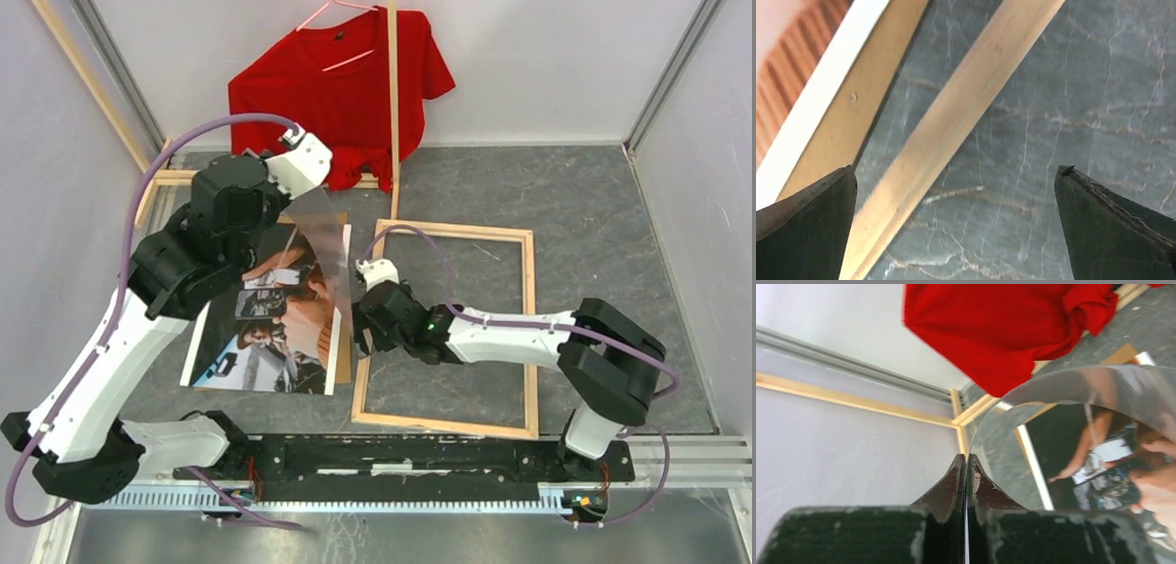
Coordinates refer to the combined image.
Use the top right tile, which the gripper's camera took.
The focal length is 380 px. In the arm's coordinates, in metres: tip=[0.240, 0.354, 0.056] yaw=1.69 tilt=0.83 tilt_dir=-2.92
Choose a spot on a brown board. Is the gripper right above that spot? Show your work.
Brown board: at (874, 69)
Spot straight below the gripper: (966, 159)
Gap right in the image ≈ -0.047 m
Gap up in the image ≈ 0.046 m
Image right, in the arm's axes = (cos(yaw), sin(yaw)) = (cos(1.69), sin(1.69)) = (-0.119, 0.993)
Image up, in the arm's axes = (-sin(yaw), cos(yaw)) = (-0.993, -0.119)
Move = gap right * image right + gap up * image up = -0.047 * (-0.119, 0.993) + 0.046 * (-0.993, -0.119) = (-0.040, -0.052) m
Goal = tip + move = (0.240, 0.354) + (-0.040, -0.052) = (0.200, 0.302) m
Length of the move = sqrt((-0.040)^2 + (-0.052)^2) = 0.066 m
Lined up (within 0.02 m)? 0.066 >= 0.02, so no
